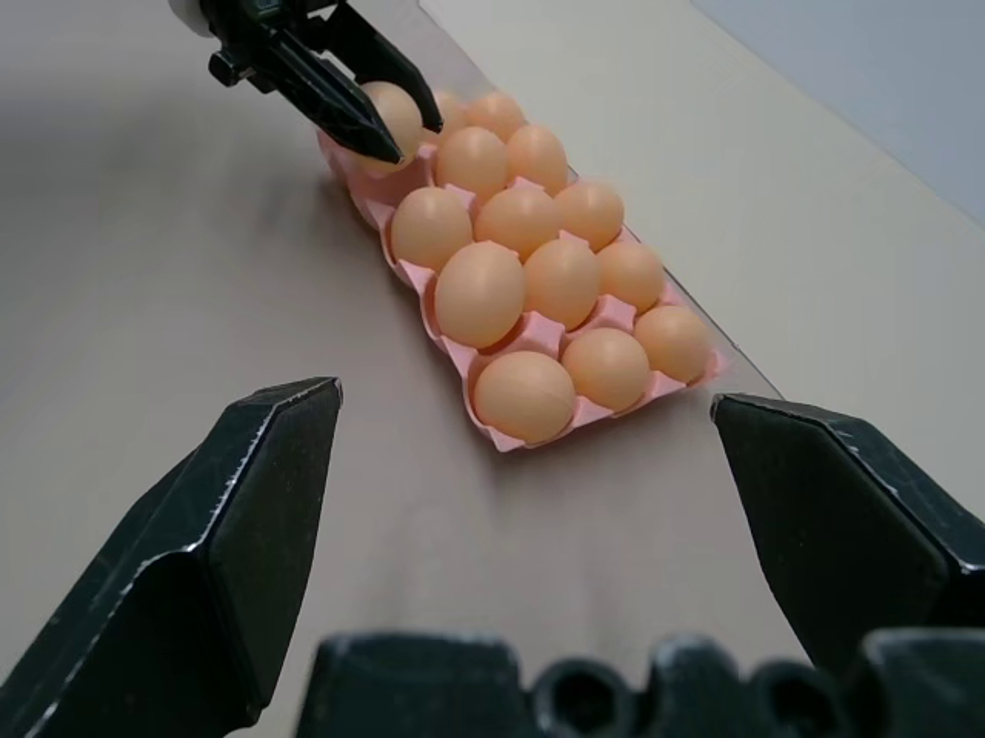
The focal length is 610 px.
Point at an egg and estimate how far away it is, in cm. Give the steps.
Pixel: (525, 391)
Edges: (481, 374), (572, 416)
Span in the image = √((572 - 481)² + (416 - 374)²) = 100 px
True span ≈ 4.3 cm
Depth = focal length · true span / span in the image = 610 · 4.3 / 100 = 26.2 cm
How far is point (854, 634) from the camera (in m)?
0.069
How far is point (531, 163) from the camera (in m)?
0.345
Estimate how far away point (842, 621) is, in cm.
7.1
